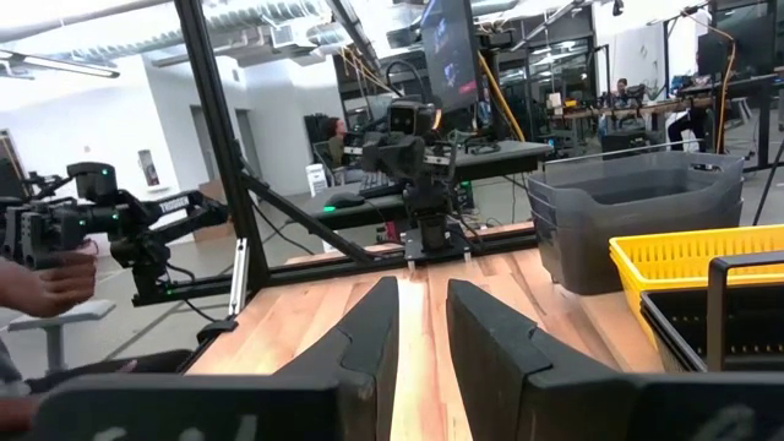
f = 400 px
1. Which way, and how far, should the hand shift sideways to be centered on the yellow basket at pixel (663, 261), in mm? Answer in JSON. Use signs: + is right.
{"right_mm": 262}
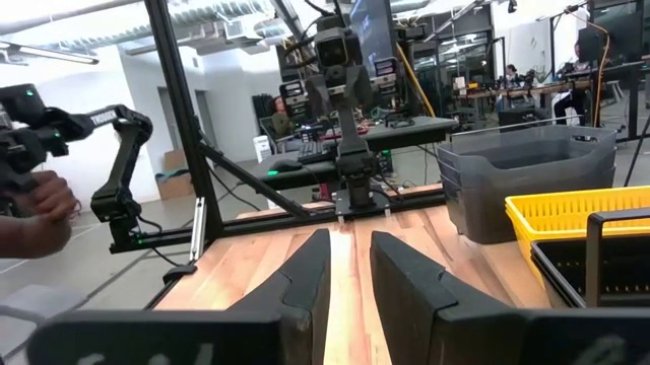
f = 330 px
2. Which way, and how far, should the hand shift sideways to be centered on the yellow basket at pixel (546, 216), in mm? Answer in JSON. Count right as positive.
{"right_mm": 258}
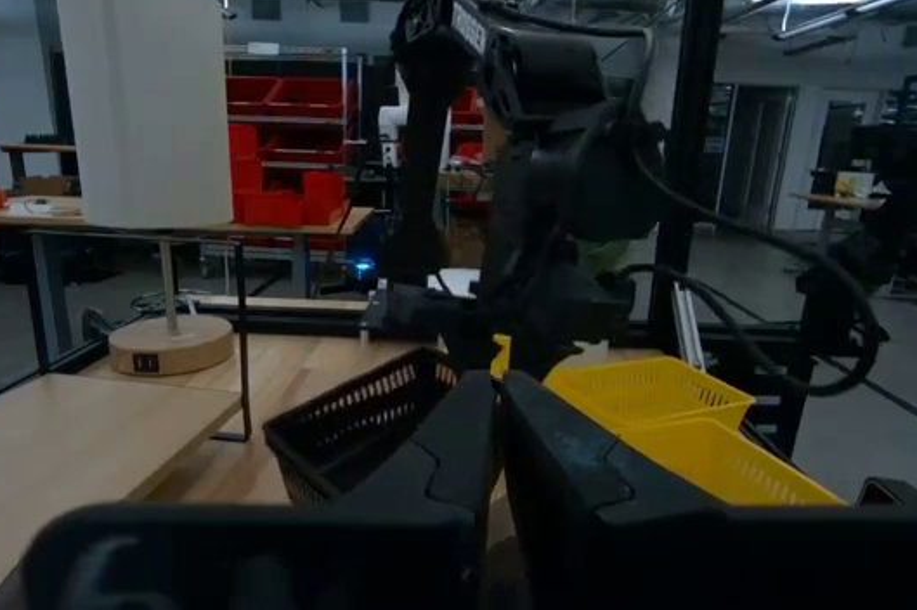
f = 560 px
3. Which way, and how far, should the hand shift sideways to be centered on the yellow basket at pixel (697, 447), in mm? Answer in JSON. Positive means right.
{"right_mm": 190}
